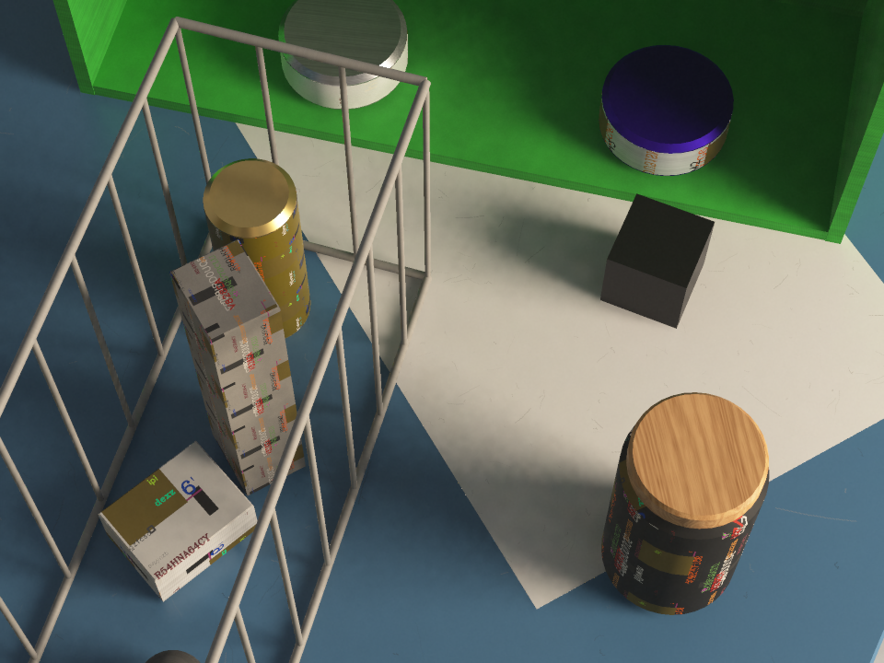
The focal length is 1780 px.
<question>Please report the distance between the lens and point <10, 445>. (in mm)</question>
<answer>1080 mm.</answer>
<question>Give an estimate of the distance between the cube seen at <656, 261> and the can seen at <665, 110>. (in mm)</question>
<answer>117 mm.</answer>
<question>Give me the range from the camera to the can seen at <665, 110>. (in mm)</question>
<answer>1142 mm.</answer>
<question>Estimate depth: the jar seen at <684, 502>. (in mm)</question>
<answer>908 mm.</answer>
